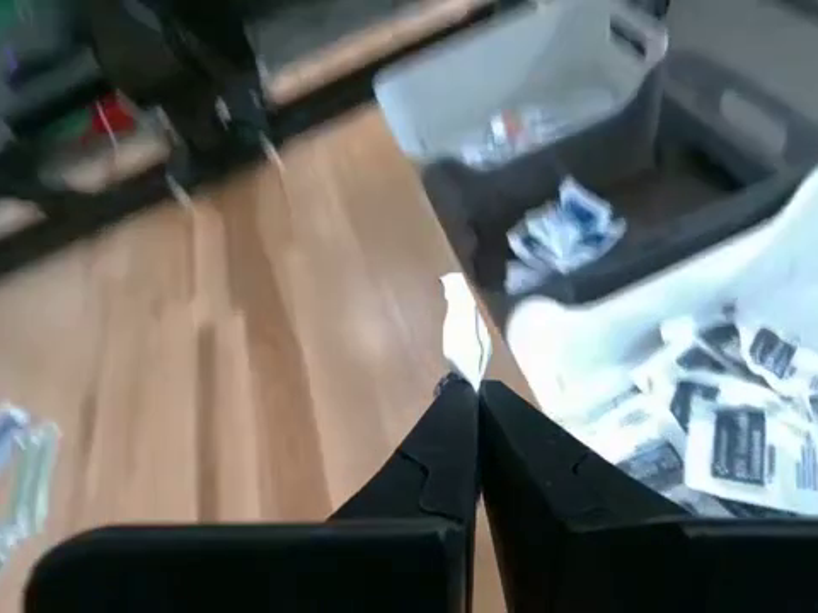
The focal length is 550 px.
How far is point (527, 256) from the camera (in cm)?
38.1
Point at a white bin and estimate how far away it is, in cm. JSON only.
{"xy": [564, 48], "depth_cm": 47.1}
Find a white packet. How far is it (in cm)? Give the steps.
Location: (754, 458)
Endpoints: (758, 505), (767, 406)
Size in pixels = √((767 − 758)² + (505 − 406)²) = 99 px
Actual size ≈ 4.2 cm
Depth = focal length × actual size ÷ size in pixels = 550 × 4.2 ÷ 99 = 23.3 cm
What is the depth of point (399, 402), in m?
0.351
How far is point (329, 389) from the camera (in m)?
0.376
